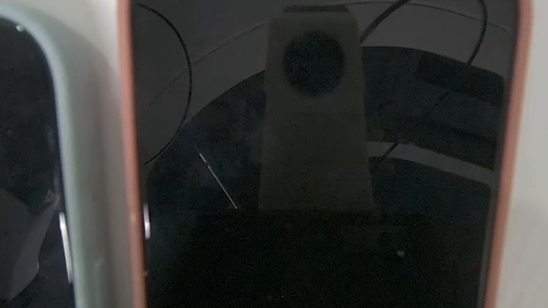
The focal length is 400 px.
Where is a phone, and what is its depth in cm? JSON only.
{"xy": [327, 18], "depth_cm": 7.4}
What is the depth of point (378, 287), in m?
0.084
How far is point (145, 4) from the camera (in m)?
0.073
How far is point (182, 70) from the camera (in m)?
0.076
